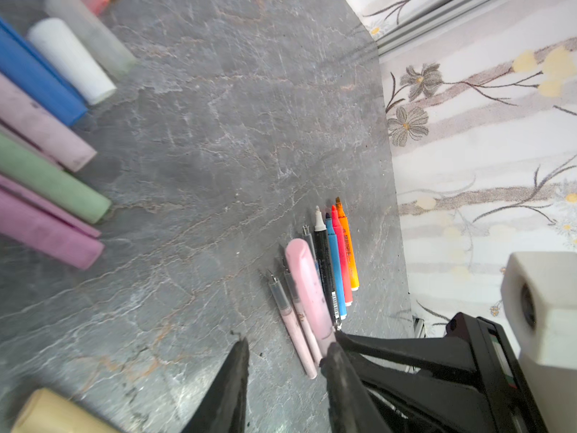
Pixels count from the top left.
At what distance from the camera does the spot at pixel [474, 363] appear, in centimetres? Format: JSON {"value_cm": 13.1}
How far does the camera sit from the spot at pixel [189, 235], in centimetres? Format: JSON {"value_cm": 15.7}
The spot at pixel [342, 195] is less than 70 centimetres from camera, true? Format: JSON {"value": true}
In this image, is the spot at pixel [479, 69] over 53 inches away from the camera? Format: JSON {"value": false}
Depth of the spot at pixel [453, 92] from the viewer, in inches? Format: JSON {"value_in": 23.2}
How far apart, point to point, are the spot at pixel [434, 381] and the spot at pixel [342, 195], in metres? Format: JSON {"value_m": 0.251}
